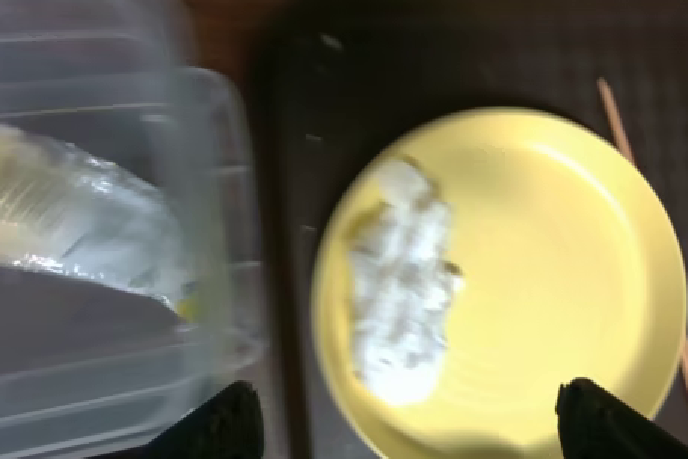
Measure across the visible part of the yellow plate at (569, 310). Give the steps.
True span ≈ 18.4 cm
Edge pixels: (351, 423), (644, 178)
Span in the image = √((644 - 351)² + (423 - 178)²) = 382 px
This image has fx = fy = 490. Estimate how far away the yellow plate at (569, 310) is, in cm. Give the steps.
Distance from the camera = focal length × true span / span in the image = 490 × 18.4 / 382 = 23.6 cm
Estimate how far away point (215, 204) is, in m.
0.22
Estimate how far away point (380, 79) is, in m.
0.24
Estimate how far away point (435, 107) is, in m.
0.25
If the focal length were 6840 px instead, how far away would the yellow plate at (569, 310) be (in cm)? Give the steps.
Distance from the camera = focal length × true span / span in the image = 6840 × 18.4 / 382 = 329.5 cm
